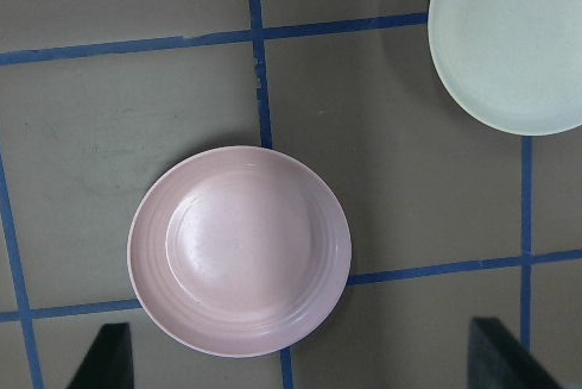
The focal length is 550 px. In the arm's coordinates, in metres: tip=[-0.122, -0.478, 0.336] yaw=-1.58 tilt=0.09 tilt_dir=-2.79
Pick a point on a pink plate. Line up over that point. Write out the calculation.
Pink plate: at (239, 251)
Going straight down, the gripper lands at: (255, 127)
Offset right in the picture ≈ -0.017 m
Offset up in the picture ≈ -0.119 m
Picture right, in the arm's axes = (cos(yaw), sin(yaw)) = (cos(-1.58), sin(-1.58)) = (-0.009, -1.000)
Picture up, in the arm's axes = (-sin(yaw), cos(yaw)) = (1.000, -0.009)
Move = offset right · picture right + offset up · picture up = -0.017 · (-0.009, -1.000) + (-0.119) · (1.000, -0.009) = (-0.119, 0.018) m
New position = tip + move = (-0.122, -0.478) + (-0.119, 0.018) = (-0.241, -0.460) m
Distance to move = √((-0.119)² + 0.018²) = 0.120 m
Lined up before moving (within 0.02 m)? 0.120 ≥ 0.02, so no
